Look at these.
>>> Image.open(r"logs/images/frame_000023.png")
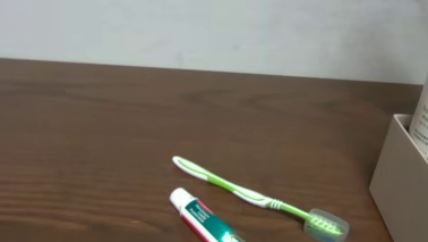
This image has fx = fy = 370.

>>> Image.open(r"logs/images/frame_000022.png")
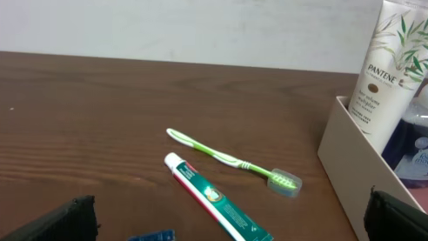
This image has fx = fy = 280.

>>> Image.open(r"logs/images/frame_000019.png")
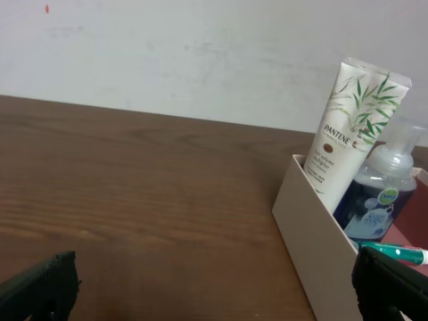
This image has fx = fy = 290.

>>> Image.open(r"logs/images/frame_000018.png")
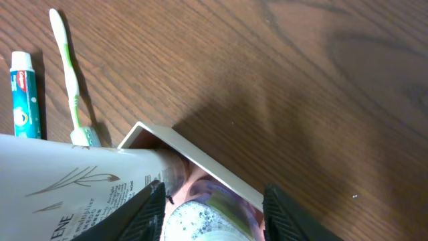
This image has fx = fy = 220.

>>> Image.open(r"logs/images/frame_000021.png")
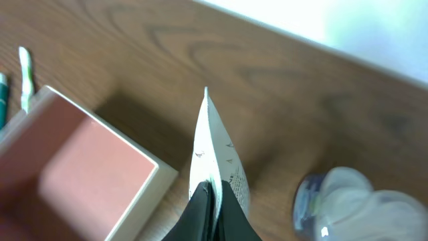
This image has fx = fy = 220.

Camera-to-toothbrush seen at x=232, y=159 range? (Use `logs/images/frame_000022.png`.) 35.3 cm.
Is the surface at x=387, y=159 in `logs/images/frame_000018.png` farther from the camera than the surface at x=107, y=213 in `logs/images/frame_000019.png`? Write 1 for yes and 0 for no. 0
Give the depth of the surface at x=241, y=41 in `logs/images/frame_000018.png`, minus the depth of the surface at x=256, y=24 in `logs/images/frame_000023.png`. -32.2 cm.
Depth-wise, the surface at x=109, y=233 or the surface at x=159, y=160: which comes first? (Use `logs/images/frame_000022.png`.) The surface at x=109, y=233.
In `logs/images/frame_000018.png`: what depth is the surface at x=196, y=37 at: 25.6 cm.
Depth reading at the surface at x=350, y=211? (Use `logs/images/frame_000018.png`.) 22.6 cm.
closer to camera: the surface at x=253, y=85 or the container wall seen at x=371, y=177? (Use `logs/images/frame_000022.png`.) The container wall seen at x=371, y=177.
